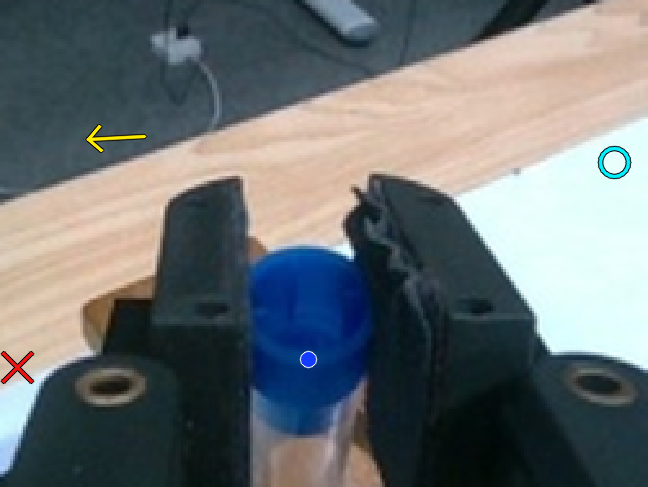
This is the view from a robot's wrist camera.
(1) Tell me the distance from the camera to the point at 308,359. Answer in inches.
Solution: 3.5
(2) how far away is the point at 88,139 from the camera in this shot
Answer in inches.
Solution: 50.9
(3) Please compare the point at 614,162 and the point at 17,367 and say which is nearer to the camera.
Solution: point at 17,367
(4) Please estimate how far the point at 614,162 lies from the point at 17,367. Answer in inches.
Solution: 8.8
